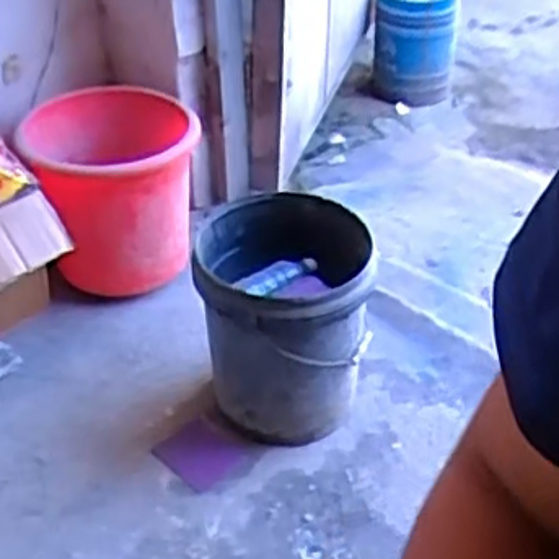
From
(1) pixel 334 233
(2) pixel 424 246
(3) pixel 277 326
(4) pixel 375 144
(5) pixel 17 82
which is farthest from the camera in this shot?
(4) pixel 375 144

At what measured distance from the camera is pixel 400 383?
6.298 feet

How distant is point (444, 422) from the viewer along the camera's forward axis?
1.83 metres

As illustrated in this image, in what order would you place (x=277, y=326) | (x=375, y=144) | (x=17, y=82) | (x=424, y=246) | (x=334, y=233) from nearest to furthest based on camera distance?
(x=277, y=326)
(x=334, y=233)
(x=17, y=82)
(x=424, y=246)
(x=375, y=144)

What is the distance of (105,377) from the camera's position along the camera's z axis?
73.14 inches

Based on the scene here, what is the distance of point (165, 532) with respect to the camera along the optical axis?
1.58 meters

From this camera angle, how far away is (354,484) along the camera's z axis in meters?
1.68

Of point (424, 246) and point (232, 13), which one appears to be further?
point (424, 246)

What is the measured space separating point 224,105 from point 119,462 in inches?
35.17

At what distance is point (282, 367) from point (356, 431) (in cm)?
35.3

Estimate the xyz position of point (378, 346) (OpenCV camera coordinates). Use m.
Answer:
(0.212, 0.143, 1.960)

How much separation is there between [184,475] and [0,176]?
2.105 feet

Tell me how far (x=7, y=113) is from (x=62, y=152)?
151mm

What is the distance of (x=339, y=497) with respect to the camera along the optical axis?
164.9 cm

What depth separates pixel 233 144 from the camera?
7.476 feet

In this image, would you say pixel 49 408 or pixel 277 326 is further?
pixel 49 408

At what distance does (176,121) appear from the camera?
2191 millimetres

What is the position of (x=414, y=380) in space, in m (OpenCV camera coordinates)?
(0.286, 0.214, 1.941)

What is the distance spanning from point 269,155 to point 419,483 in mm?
1069

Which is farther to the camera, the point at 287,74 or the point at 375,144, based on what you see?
the point at 375,144

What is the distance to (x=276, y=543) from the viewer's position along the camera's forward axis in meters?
1.57

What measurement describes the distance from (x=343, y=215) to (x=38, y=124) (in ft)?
2.21

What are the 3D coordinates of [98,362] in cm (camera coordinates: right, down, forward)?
(-37.2, 17.1, 189.5)
